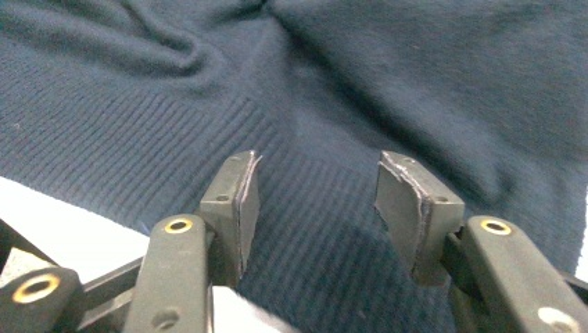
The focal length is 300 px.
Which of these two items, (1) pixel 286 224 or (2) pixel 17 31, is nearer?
(1) pixel 286 224

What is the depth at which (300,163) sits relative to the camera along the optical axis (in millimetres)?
142

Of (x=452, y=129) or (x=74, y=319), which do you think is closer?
(x=74, y=319)

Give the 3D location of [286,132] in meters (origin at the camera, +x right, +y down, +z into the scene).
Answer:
(-0.004, -0.017, 0.150)

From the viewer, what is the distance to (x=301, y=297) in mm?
111

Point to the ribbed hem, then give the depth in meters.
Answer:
(137,146), 0.138 meters

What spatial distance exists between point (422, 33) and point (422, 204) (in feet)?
0.35

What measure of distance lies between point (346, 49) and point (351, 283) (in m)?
0.12

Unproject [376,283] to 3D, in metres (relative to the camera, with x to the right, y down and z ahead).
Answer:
(0.032, 0.046, 0.117)

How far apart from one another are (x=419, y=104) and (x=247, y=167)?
10.0cm

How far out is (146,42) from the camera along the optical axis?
0.18 m

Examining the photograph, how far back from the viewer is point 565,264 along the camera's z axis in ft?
0.32

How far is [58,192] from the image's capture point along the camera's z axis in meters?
0.12

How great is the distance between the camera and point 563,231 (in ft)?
0.41

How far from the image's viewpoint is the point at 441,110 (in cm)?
14.9

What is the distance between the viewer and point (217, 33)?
0.629ft

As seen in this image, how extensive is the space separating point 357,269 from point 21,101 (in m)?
0.18

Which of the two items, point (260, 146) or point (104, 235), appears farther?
point (260, 146)
